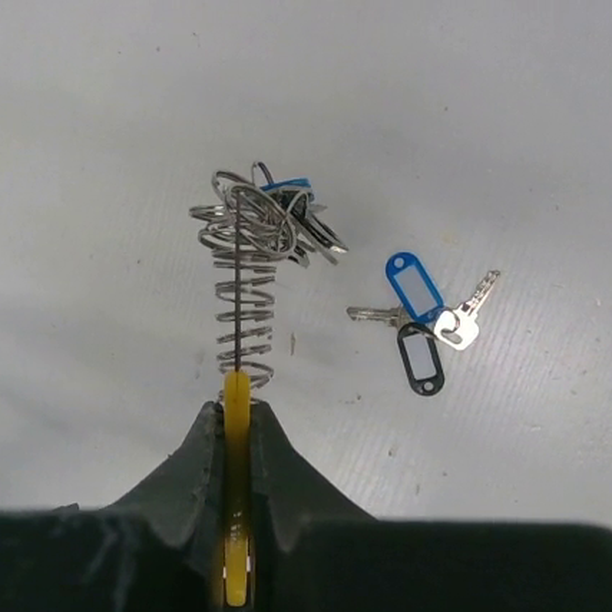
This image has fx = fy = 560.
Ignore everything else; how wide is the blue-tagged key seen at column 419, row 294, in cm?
2.2 centimetres

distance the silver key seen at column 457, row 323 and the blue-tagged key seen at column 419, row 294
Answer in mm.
30 millimetres

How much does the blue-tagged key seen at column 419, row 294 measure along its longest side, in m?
0.047 metres

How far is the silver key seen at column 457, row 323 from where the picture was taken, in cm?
34.9 centimetres

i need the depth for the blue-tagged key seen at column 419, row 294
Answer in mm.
352 millimetres

